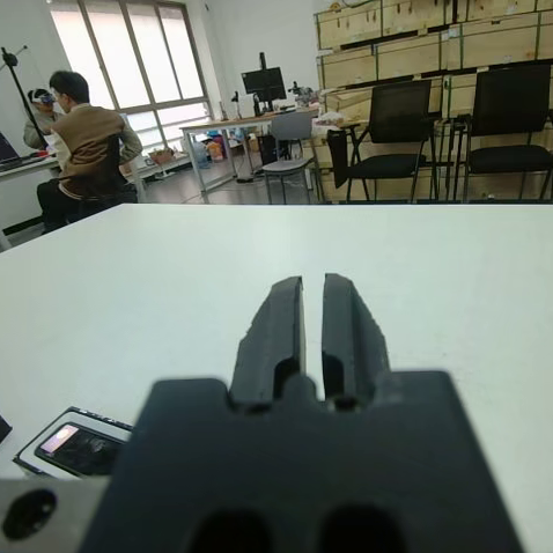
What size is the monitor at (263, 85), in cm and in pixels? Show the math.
Physical size ~ 41.4 cm
Edge pixels: (246, 89), (282, 82)
Apparent size = sqrt((282 - 246)**2 + (89 - 82)**2) = 37 px
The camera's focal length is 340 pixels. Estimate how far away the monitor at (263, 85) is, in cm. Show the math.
Depth = focal length * physical size / apparent size = 340 * 41.4 / 37 = 380.4 cm
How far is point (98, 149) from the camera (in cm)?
222.2
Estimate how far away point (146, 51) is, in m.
4.489
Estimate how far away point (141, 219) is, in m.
0.791
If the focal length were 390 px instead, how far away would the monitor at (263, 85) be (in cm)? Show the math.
Depth = focal length * physical size / apparent size = 390 * 41.4 / 37 = 436.4 cm
